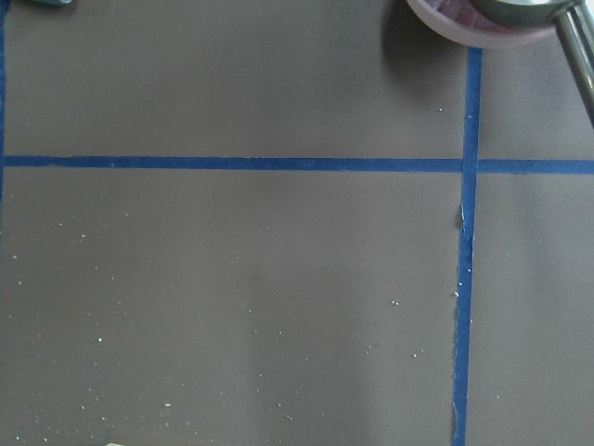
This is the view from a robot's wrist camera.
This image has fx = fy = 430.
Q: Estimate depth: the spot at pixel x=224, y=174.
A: It's 347 millimeters away.
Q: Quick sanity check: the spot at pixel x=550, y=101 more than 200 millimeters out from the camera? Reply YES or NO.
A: YES
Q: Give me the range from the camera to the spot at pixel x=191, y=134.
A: Roughly 351 millimeters.
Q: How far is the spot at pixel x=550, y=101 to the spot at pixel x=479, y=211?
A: About 92 millimeters.
